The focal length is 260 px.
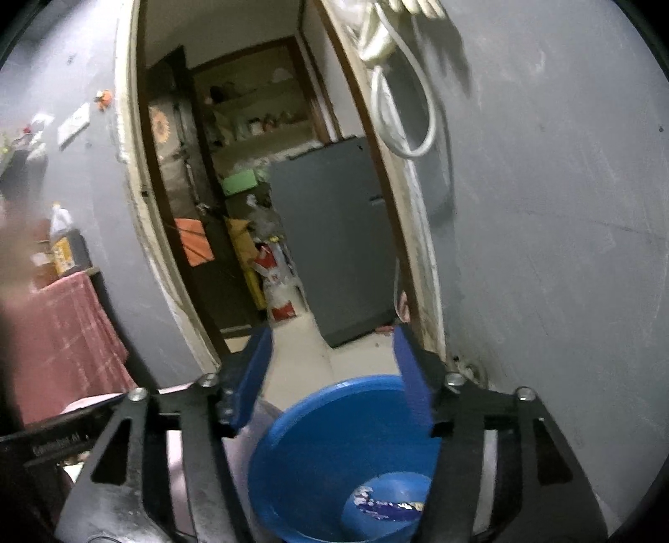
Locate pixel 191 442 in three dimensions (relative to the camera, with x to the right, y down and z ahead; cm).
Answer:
(-3.9, 5.0, 5.2)

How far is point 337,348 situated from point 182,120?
1561 mm

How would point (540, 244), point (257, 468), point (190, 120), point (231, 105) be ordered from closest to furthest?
point (257, 468)
point (540, 244)
point (190, 120)
point (231, 105)

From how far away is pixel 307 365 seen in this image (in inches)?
43.49

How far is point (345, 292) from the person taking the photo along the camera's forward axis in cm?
109.7

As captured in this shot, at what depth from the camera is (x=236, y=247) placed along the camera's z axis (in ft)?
4.858

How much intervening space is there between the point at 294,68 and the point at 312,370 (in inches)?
81.09

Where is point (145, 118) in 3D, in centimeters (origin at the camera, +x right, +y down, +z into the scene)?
(-59.3, -47.4, 56.6)

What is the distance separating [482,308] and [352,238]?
22.95 inches

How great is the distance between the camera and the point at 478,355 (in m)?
0.715

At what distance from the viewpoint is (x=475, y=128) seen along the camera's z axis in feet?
1.449

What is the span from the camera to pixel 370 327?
1.172 m

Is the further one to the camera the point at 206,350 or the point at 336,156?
the point at 336,156

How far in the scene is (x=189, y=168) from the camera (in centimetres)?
125.9

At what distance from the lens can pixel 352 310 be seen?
3.696 ft

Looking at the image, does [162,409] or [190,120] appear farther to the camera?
[190,120]

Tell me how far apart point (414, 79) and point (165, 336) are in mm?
1033

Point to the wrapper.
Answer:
(387, 503)
